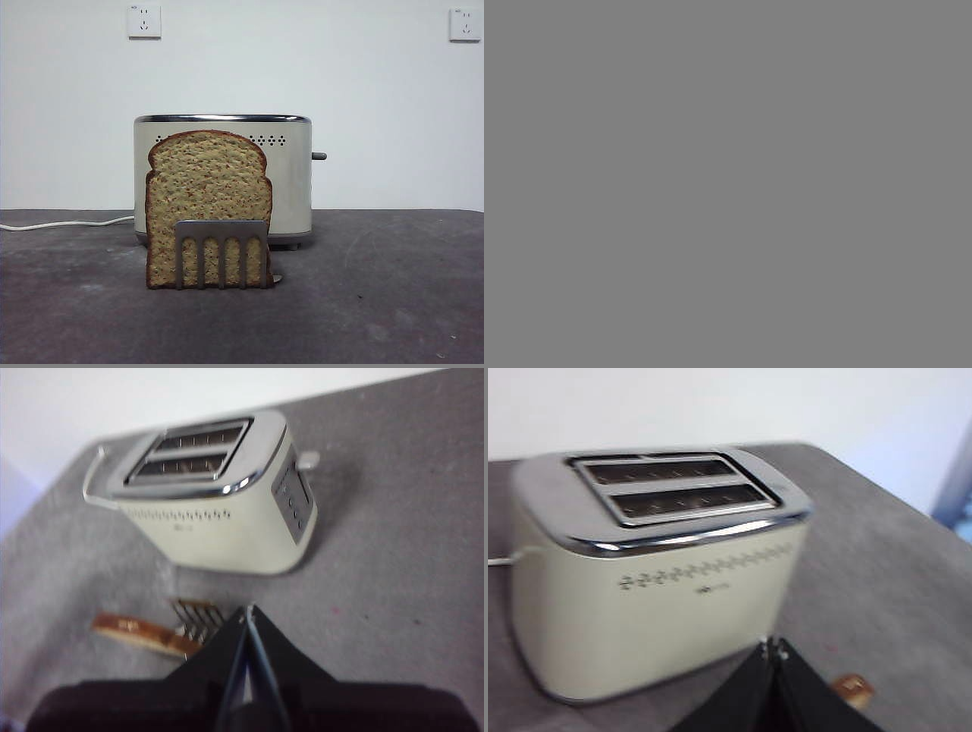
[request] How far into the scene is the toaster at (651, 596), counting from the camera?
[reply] roughly 41 cm
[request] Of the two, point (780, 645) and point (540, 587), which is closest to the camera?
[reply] point (780, 645)
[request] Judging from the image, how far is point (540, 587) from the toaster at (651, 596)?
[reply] roughly 8 cm
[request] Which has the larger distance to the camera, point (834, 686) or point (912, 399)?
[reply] point (912, 399)
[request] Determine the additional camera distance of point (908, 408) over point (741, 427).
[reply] roughly 31 cm
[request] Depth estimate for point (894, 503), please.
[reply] roughly 99 cm
